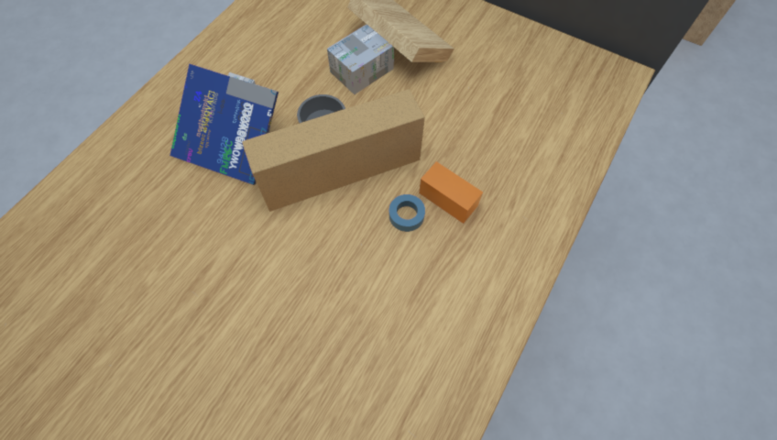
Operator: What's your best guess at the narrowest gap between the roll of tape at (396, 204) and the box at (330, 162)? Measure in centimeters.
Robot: 5.8
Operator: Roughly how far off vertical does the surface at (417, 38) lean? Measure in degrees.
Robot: 57
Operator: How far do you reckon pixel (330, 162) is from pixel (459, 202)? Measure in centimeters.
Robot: 19.6
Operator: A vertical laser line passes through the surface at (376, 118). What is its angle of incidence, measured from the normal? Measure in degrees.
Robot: 0
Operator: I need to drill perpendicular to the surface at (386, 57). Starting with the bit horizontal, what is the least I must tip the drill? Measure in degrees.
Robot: 1
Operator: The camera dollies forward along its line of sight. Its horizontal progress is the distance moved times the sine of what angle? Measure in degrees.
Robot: 27
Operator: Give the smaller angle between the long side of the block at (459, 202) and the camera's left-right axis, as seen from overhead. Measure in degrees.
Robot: 39
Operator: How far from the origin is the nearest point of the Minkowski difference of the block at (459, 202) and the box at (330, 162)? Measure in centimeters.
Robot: 3.7
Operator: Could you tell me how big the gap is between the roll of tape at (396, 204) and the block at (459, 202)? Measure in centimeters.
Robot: 1.6
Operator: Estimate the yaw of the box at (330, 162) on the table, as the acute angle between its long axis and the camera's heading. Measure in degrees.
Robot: 67
